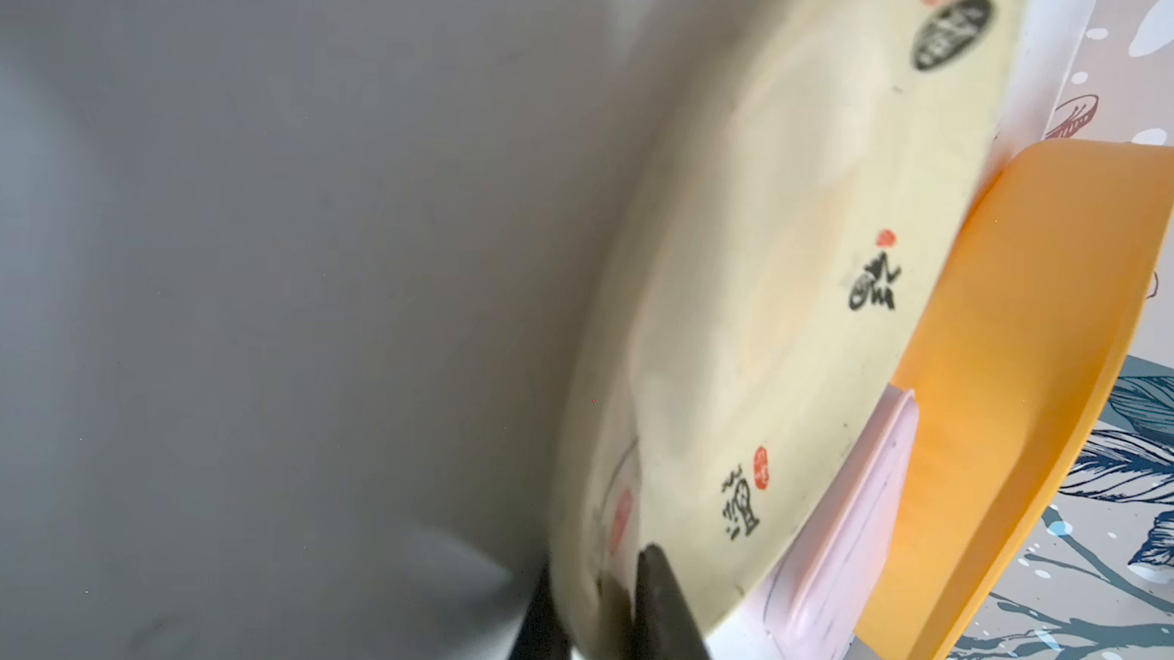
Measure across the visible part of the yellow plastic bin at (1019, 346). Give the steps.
Real size ~ 33.9 cm
Edges: (879, 654), (1112, 143)
Size in pixels = sqrt((1112 - 879)**2 + (654 - 143)**2) = 562 px
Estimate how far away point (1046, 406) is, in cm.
19.3
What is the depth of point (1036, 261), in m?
0.226
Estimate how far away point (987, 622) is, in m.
0.743
